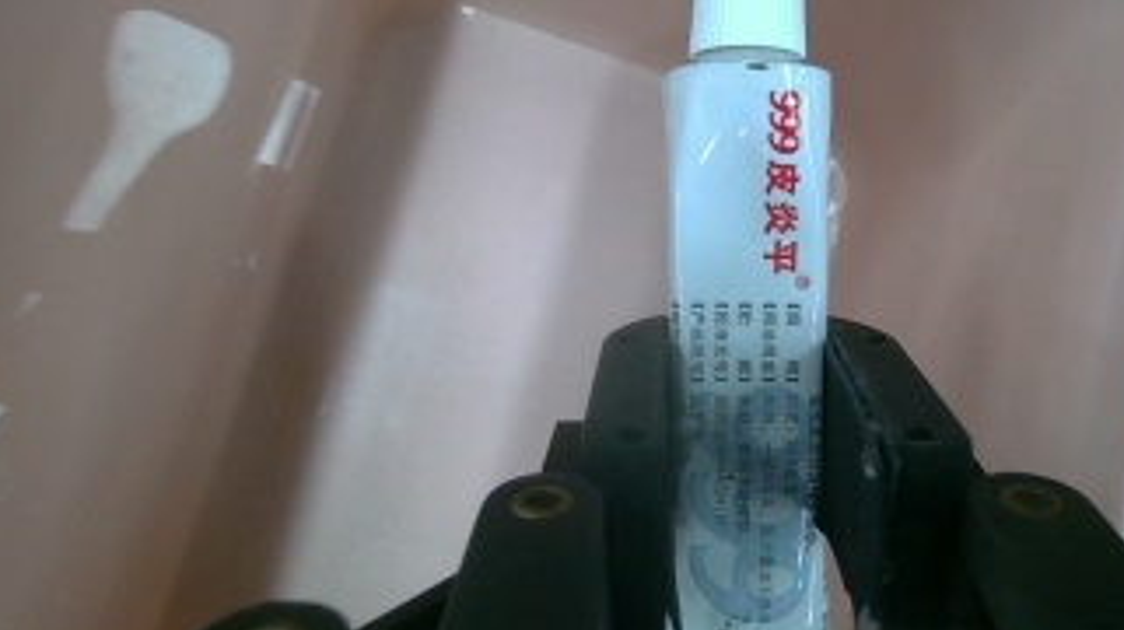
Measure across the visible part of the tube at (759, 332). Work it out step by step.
Actual span ≈ 2.0 cm
Edge pixels: (670, 332), (824, 332)
Apparent span = 824 − 670 = 154 px
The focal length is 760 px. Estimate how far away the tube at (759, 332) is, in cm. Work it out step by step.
Depth = focal length × actual span / apparent span = 760 × 2.0 / 154 = 9.9 cm
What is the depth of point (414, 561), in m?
0.199
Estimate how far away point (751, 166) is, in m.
0.095
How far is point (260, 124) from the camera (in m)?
0.178
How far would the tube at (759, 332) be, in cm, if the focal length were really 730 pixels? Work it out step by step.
Depth = focal length × actual span / apparent span = 730 × 2.0 / 154 = 9.5 cm
